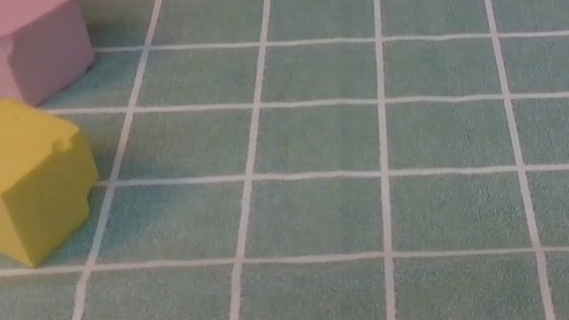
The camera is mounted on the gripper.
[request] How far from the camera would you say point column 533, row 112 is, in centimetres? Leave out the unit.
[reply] 34.8
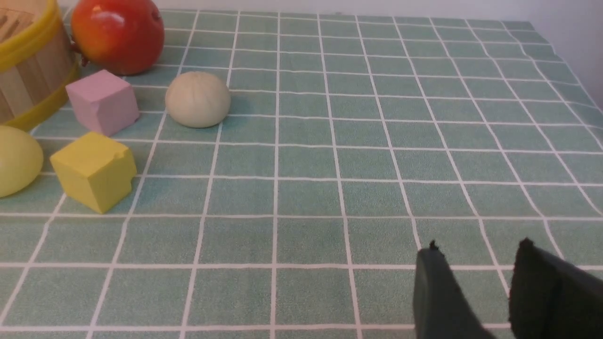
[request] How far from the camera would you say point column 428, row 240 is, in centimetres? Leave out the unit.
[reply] 29.4
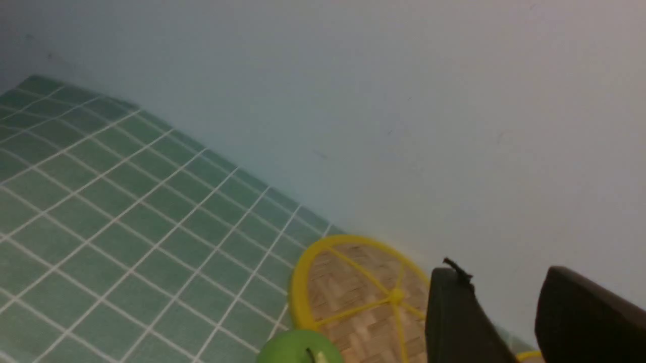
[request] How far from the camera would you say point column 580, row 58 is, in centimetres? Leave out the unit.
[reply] 42.3
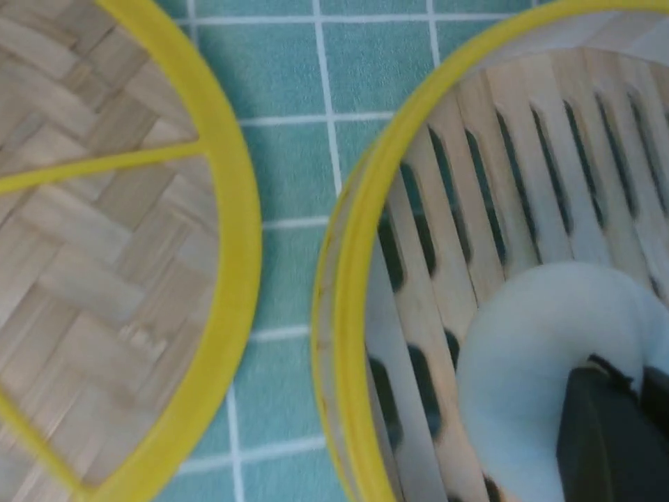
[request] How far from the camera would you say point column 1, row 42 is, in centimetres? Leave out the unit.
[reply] 19.8
